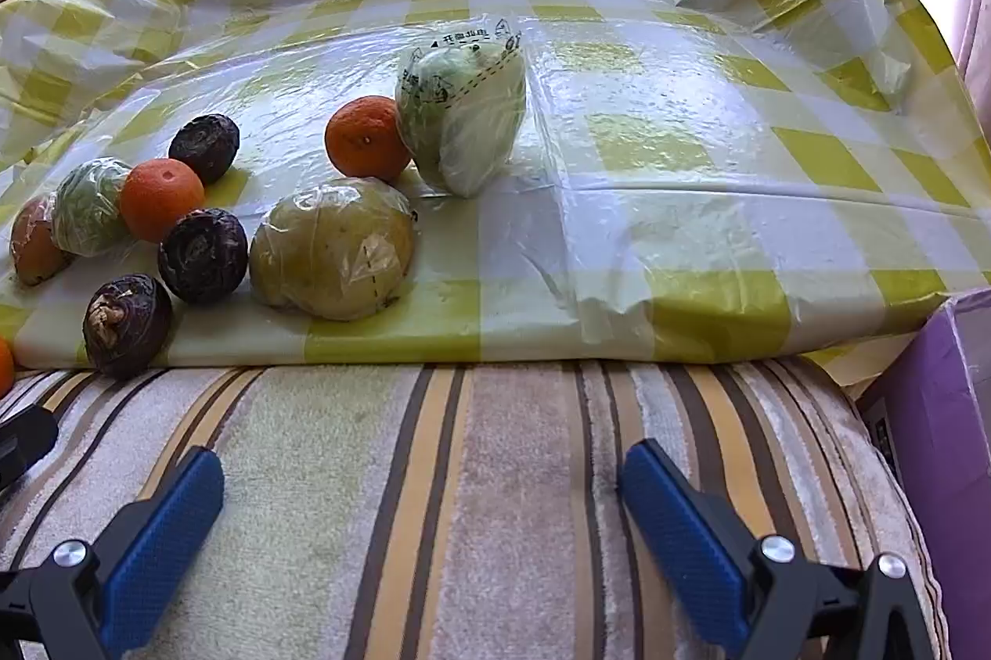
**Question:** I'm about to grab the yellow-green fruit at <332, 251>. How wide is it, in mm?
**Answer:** It measures about 56 mm.

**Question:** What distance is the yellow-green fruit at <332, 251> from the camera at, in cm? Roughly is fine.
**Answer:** It's about 15 cm away.

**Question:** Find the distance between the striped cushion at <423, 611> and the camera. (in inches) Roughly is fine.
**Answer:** The striped cushion at <423, 611> sits about 3 in away.

